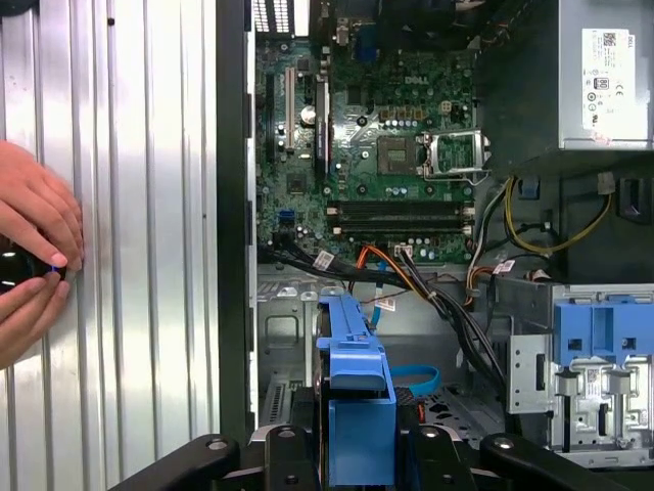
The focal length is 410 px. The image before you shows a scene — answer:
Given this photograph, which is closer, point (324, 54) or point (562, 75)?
point (562, 75)

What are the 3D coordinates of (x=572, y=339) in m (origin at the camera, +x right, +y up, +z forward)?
(0.190, -0.068, 0.307)

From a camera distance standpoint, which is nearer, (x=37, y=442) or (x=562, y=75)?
(x=562, y=75)

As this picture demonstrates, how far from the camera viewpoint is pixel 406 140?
444mm

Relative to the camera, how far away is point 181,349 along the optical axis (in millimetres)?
454

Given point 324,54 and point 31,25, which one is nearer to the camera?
point 324,54

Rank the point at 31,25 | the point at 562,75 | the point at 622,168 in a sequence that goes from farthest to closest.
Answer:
the point at 31,25 > the point at 622,168 > the point at 562,75

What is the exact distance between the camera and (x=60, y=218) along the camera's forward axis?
1.346 feet

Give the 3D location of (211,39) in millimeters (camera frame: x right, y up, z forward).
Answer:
(-128, 238, 454)

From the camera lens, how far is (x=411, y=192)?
17.61 inches

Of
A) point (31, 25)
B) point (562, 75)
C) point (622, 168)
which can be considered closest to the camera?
point (562, 75)

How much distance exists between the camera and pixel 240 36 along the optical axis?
28.1cm

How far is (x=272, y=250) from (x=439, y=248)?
7.24 inches

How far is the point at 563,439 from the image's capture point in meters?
0.312

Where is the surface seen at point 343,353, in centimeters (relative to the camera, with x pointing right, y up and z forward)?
(0.6, -3.4, 13.5)

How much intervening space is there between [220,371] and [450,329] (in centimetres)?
28.8

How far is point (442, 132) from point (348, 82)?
11.6 cm

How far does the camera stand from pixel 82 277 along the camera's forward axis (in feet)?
1.473

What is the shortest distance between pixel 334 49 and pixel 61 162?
32.6 cm

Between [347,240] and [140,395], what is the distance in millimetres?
290

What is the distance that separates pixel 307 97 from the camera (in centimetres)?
43.3

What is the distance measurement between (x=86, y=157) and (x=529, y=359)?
1.584ft

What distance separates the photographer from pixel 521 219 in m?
0.464
